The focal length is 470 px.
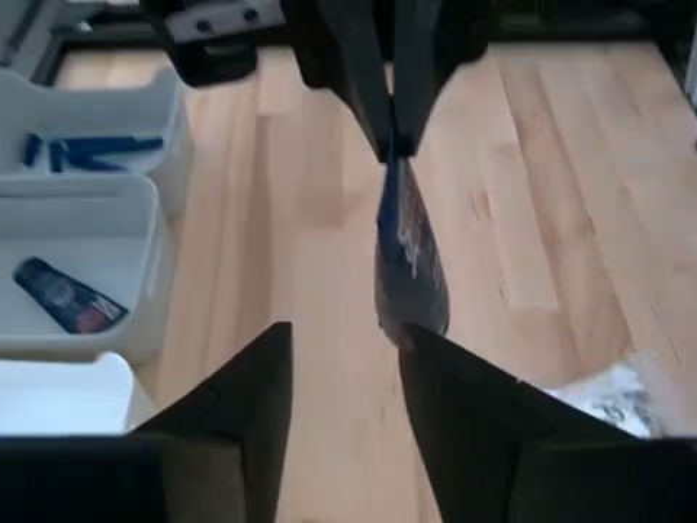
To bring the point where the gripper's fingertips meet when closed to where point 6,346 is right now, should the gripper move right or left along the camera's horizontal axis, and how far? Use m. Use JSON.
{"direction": "left", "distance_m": 0.229}

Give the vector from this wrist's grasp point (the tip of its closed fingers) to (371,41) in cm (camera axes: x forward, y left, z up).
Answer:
(3.3, -0.7, 8.6)

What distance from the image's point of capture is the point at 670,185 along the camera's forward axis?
0.486 meters

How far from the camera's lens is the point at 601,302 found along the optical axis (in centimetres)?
41.5

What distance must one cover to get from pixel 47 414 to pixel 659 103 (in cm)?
67.3

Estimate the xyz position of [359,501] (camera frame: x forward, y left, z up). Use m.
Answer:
(0.324, -0.007, -0.166)

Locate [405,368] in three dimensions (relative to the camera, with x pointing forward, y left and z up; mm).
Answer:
(101, -12, -23)

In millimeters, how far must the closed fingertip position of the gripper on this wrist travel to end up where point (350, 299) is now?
293

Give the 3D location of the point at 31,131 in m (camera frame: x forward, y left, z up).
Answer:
(0.464, 0.334, 0.137)

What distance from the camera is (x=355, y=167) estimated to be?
0.479m

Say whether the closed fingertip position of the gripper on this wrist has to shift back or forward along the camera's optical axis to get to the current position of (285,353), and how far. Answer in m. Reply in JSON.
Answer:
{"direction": "back", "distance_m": 0.021}

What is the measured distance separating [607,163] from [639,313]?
0.547 ft

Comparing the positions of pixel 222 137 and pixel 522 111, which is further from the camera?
pixel 522 111

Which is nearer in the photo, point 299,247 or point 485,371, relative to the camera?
point 485,371

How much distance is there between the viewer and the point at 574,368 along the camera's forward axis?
38.4 cm

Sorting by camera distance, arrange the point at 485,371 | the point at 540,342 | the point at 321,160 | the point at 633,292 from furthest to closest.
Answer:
1. the point at 321,160
2. the point at 633,292
3. the point at 540,342
4. the point at 485,371

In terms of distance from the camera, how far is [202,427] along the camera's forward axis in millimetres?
60

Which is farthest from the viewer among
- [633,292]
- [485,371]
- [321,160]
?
[321,160]

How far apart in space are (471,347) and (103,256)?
0.329 meters

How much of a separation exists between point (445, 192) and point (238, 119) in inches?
9.23

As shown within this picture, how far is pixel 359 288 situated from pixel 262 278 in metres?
0.085

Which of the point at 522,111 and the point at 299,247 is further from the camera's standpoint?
the point at 522,111

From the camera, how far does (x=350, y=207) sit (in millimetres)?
453

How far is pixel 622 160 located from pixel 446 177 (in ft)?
0.598

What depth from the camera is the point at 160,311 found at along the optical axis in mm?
362

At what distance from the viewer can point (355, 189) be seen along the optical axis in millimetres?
465

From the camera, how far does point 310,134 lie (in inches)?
19.67
